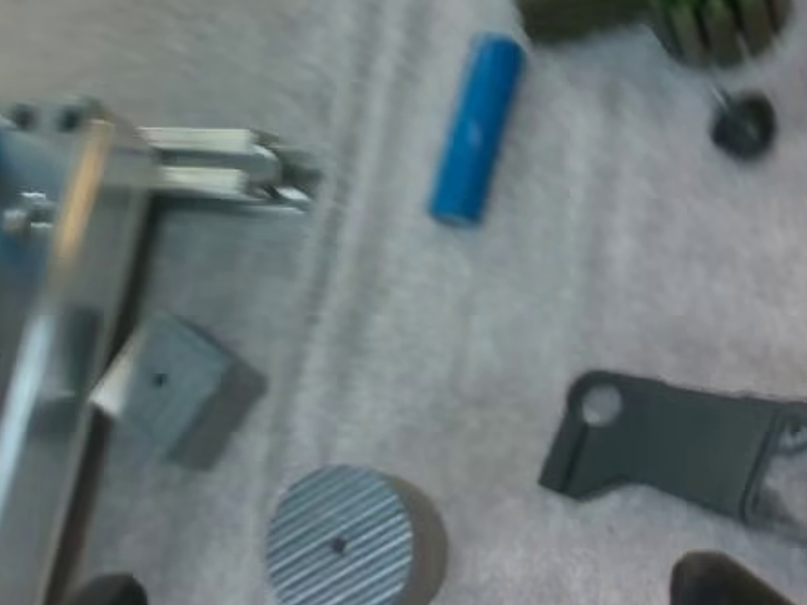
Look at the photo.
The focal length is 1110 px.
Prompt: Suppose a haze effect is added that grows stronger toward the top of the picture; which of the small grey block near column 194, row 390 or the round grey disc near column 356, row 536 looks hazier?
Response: The small grey block.

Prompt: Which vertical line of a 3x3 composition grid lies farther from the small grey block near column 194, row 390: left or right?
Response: Right.

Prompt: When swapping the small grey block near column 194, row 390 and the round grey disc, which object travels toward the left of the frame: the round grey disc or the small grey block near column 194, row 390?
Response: The round grey disc.

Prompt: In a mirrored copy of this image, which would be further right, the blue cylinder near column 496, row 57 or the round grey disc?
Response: The round grey disc.

